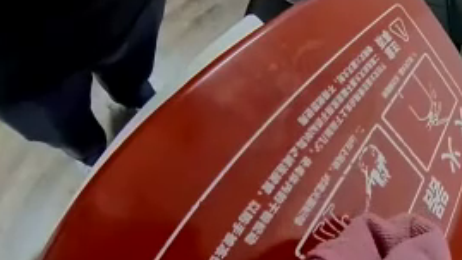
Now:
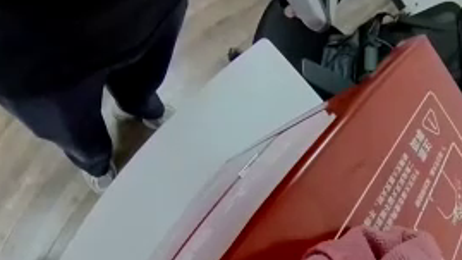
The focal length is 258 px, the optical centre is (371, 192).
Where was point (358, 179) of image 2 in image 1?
[318, 56]
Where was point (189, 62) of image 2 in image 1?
[180, 50]
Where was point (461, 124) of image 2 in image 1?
[434, 42]
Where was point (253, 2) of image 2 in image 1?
out of view
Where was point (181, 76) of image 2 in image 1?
[173, 64]
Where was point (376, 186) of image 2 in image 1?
[338, 66]
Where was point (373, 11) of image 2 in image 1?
out of view
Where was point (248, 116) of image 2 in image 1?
hidden
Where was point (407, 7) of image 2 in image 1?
out of view
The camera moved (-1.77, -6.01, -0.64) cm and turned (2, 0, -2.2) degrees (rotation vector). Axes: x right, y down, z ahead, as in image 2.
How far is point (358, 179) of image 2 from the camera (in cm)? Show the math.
Match in image 1: (318, 56)
Lens distortion: too large to triangulate
Depth ≈ 13.1 cm
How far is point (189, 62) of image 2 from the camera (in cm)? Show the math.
Match in image 1: (180, 50)
Lens distortion: too large to triangulate
Depth ≈ 111.2 cm
